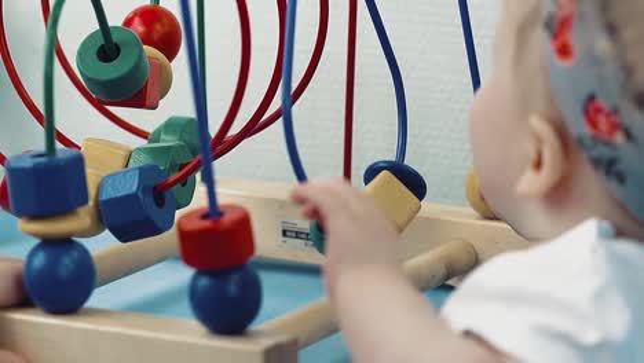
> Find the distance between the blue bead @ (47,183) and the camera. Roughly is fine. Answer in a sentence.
The camera is separated from the blue bead @ (47,183) by 686 mm.
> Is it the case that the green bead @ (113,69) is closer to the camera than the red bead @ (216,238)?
no
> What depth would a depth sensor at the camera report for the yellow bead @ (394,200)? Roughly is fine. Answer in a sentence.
From the lens, the yellow bead @ (394,200) is about 773 mm away.
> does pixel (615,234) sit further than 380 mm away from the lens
yes
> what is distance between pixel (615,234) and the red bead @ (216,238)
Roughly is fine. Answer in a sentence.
The distance from pixel (615,234) to the red bead @ (216,238) is 143 mm.
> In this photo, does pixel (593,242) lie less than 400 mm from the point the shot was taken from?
no
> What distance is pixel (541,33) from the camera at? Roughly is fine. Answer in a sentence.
From the viewpoint of this photo, pixel (541,33) is 595 mm away.
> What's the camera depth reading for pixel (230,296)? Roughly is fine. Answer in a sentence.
In this image, the depth of pixel (230,296) is roughly 662 mm.
